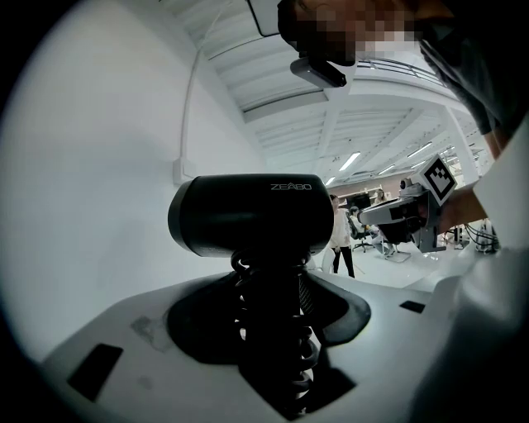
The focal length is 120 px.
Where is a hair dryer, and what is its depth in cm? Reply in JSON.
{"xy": [252, 216], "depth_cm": 9.6}
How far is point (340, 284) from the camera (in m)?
0.07
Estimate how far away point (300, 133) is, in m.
1.95
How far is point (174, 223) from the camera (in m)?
0.10
